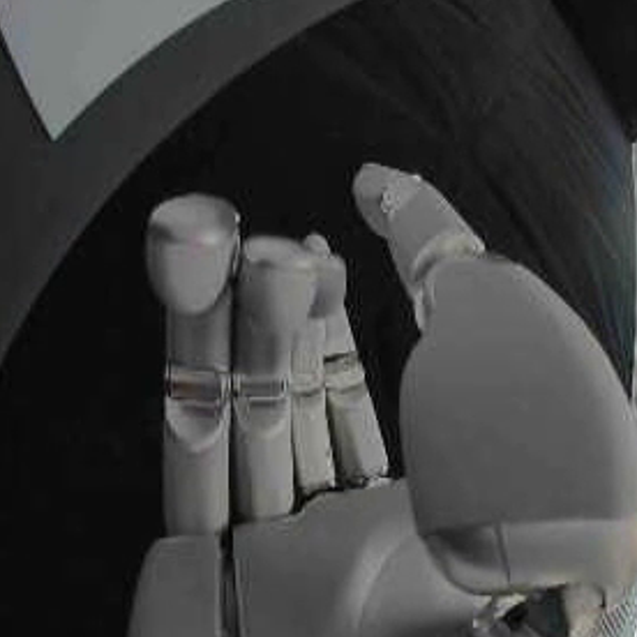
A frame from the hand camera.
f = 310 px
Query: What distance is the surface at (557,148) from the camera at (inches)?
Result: 40.2
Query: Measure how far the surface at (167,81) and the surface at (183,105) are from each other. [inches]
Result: 1.9
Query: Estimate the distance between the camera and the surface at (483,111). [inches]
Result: 35.2
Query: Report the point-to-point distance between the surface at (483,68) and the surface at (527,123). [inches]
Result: 10.4
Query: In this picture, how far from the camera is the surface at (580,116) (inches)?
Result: 46.8
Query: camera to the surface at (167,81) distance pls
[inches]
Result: 10.2
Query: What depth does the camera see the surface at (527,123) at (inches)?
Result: 38.4
